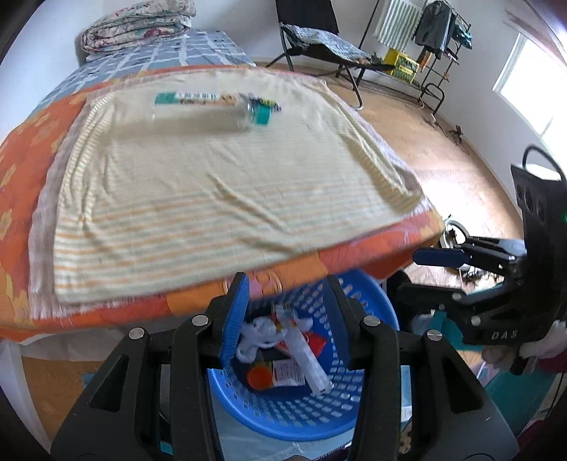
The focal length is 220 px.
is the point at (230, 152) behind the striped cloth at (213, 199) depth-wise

Yes

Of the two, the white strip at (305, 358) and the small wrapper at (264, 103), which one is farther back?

The white strip

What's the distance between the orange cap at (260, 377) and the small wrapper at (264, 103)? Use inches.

18.3in

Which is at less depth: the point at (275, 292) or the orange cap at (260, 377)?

The point at (275, 292)

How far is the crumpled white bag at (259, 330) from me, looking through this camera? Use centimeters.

35.5cm

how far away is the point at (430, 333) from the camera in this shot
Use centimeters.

6.1cm

